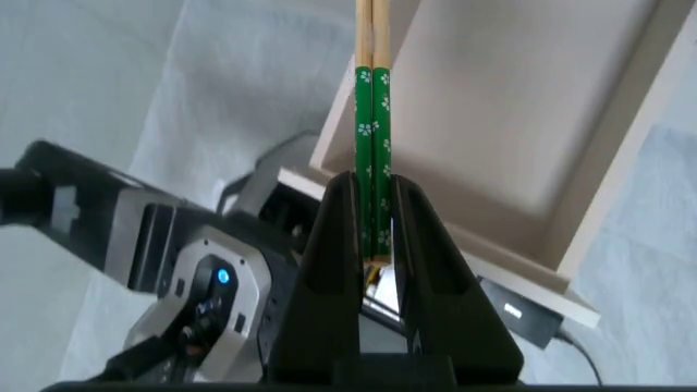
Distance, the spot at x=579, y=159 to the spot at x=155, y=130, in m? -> ~1.203 m
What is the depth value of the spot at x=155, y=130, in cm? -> I'd estimate 119.2 cm.
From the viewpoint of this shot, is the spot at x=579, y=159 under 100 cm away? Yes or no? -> yes
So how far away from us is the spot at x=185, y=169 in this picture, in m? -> I'd say 1.159 m.
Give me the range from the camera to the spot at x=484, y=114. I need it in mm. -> I'd say 555 mm.
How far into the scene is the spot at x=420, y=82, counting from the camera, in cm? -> It's about 58.5 cm away.
